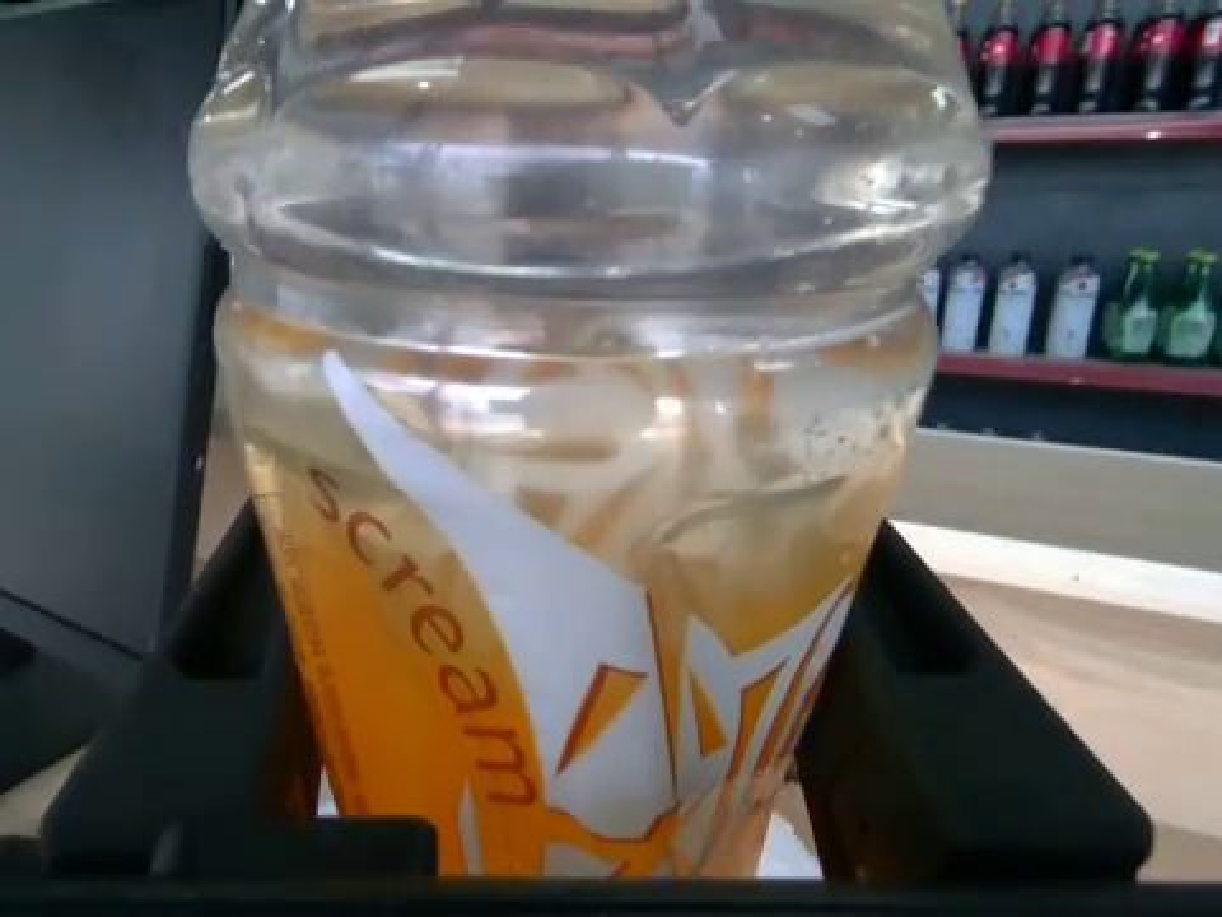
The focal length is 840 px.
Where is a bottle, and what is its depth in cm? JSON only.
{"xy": [1067, 332], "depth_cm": 158.1}
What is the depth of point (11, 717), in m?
0.464
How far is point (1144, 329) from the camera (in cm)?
151.9
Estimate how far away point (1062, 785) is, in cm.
6.7
